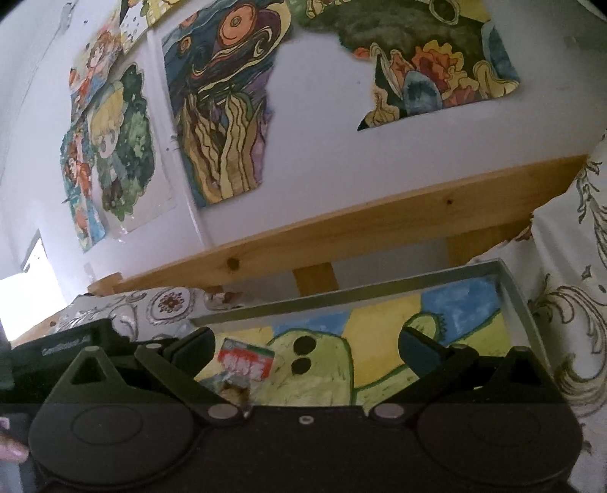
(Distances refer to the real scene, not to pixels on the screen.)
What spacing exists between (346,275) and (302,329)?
0.093m

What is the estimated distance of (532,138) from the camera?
0.251m

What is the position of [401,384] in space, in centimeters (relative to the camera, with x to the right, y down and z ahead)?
(6.9, 9.0, 18.7)

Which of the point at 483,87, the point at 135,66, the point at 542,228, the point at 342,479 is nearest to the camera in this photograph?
the point at 342,479

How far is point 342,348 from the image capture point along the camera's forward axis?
0.239m

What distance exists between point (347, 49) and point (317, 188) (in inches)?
8.02

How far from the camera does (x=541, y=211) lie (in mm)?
182

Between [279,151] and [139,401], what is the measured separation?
378mm

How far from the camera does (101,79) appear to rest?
1.424 feet

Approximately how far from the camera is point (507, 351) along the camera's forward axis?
15.9 centimetres

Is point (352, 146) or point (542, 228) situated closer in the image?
point (542, 228)

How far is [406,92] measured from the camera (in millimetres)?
296

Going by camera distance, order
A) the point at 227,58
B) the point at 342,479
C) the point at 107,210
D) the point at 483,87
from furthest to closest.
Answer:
the point at 107,210, the point at 227,58, the point at 483,87, the point at 342,479

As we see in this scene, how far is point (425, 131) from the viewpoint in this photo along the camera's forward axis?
30.5 centimetres

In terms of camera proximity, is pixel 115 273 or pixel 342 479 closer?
pixel 342 479

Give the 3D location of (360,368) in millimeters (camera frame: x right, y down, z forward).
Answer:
(43, 86, 216)

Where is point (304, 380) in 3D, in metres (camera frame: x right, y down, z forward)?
(-0.002, 0.102, 0.230)

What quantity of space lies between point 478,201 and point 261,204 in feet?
0.974

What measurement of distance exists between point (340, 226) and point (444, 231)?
0.380 feet

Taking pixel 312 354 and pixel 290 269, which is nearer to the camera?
pixel 312 354

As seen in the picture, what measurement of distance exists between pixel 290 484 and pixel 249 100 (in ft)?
1.432

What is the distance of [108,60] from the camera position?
41.7cm

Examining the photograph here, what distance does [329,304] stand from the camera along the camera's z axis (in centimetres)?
27.1
